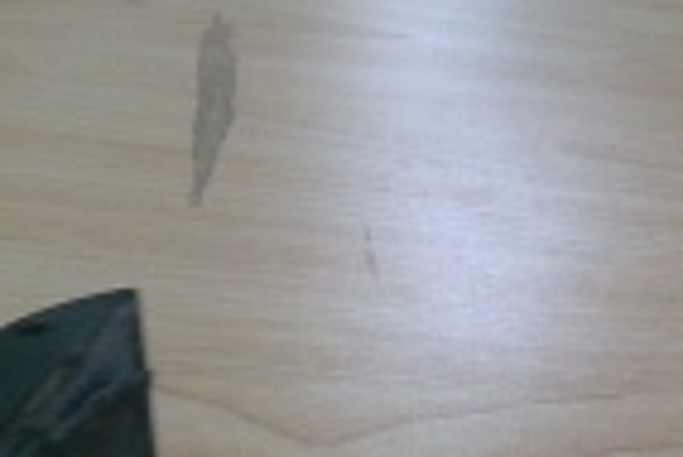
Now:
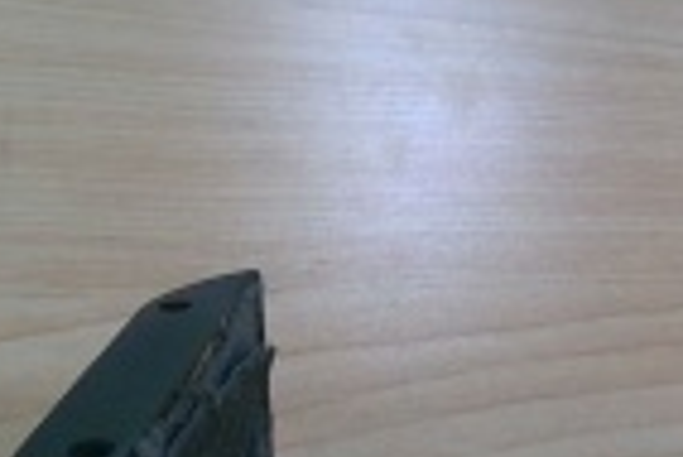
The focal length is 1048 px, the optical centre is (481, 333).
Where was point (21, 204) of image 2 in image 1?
[394, 308]
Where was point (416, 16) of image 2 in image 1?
[667, 167]
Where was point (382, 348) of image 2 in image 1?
out of view
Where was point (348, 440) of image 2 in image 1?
out of view
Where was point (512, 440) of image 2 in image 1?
out of view
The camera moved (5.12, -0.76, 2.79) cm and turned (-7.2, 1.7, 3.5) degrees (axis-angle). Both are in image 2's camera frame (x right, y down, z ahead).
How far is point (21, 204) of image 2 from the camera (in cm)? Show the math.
In image 1: (394, 308)
Lens distortion: small
Corrected for the turn = (394, 308) rotated by (7.2, -1.7, -3.5) degrees = (356, 181)
Parallax in x = 356 - 21 = 335 px
Pixels from centre = 356 - 481 = -125 px
Depth = (focal length * move right - pixels from centre * move ahead) / parallax = (1048 * 5.12 - (-125) * 2.79) / 335 = (5365.76 - (-348.75)) / 335 = 5714.51 / 335 = 17.1 cm
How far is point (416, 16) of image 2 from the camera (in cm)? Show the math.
In image 1: (667, 167)
Lens distortion: small
Corrected for the turn = (667, 167) rotated by (7.2, -1.7, -3.5) degrees = (625, 19)
Parallax in x = 625 - 416 = 209 px
Pixels from centre = 625 - 481 = 144 px
Depth = (focal length * move right - pixels from centre * move ahead) / parallax = (1048 * 5.12 - 144 * 2.79) / 209 = (5365.76 - 401.76) / 209 = 4964 / 209 = 23.8 cm
